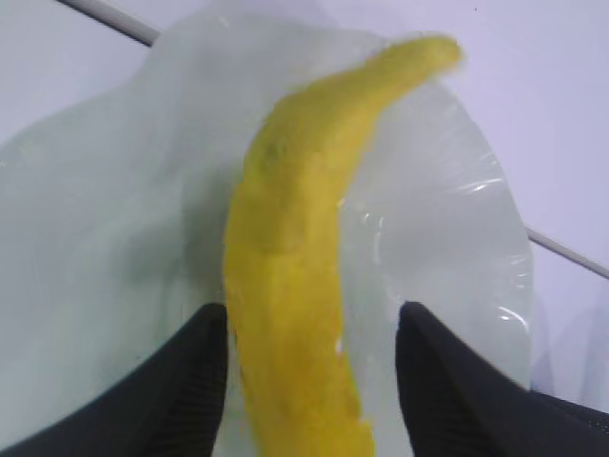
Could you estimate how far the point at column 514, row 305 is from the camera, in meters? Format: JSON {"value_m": 0.288}
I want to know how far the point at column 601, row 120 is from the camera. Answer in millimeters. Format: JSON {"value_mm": 342}
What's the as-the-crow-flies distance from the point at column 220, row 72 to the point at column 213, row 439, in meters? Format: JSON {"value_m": 0.129}
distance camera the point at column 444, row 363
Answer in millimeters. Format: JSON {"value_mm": 88}
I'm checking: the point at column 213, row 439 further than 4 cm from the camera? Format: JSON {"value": true}
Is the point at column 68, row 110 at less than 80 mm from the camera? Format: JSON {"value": false}
